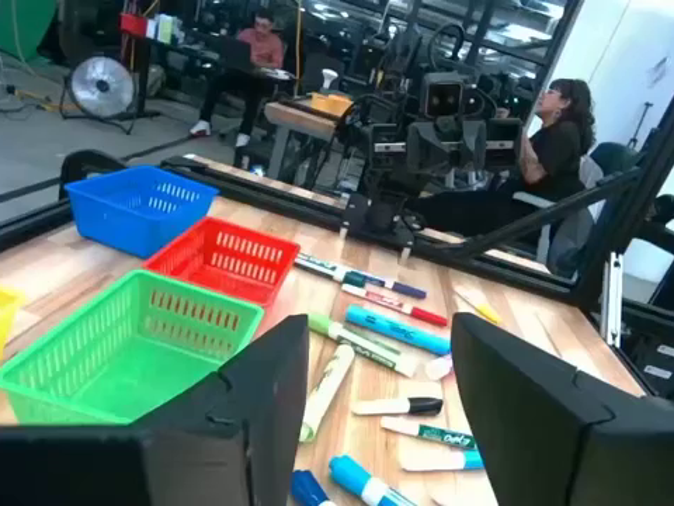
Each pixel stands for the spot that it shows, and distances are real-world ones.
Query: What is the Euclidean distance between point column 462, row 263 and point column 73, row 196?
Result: Best guess: 57.5 centimeters.
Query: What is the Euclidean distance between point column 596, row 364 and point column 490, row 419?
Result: Best guess: 61.1 centimeters.
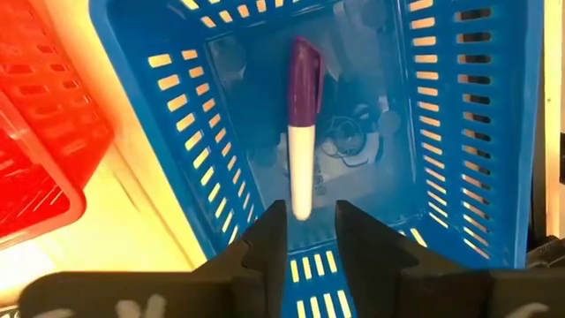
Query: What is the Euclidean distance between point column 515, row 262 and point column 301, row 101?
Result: Best guess: 10.5 centimeters.
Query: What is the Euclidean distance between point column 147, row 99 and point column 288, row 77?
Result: Best guess: 6.7 centimeters.
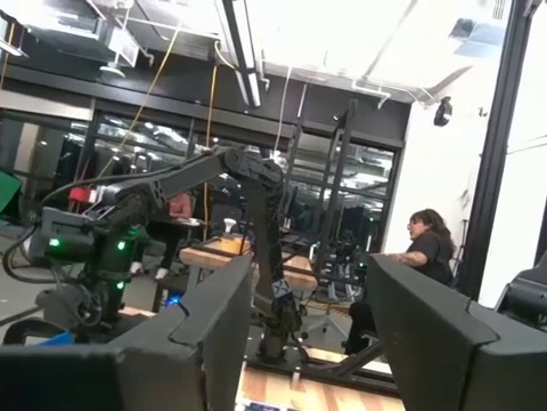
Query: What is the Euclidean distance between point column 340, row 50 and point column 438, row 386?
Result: Best guess: 447.0 centimeters.
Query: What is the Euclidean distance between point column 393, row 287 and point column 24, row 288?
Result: Best guess: 397.5 centimeters.
